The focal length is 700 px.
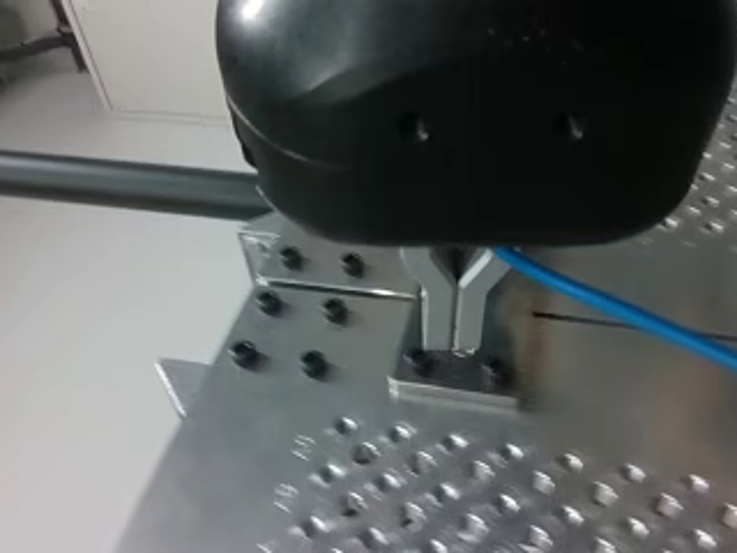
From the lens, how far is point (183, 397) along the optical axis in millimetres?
289

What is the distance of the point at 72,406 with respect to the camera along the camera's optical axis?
118.7 centimetres

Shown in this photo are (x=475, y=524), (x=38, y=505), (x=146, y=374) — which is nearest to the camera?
(x=475, y=524)

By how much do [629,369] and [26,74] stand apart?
6.965 feet

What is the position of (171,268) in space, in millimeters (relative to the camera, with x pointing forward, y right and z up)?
(1410, -389, 15)

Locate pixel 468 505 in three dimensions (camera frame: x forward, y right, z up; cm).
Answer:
(22.7, 3.3, -7.6)

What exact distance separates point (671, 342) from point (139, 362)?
3.639 feet

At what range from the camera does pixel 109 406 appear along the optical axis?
117.8 cm

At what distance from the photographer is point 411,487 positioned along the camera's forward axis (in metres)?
0.235

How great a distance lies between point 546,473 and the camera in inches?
9.18

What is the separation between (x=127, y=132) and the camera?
1.745 m

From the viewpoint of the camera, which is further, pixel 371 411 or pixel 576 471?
pixel 371 411

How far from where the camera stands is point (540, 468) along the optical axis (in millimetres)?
235

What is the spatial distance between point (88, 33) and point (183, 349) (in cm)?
85.4

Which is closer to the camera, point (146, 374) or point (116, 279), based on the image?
point (146, 374)

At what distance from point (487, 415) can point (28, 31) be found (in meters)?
2.064

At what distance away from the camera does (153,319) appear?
1316 millimetres

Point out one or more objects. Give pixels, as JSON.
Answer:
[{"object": "cable", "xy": [698, 346]}]
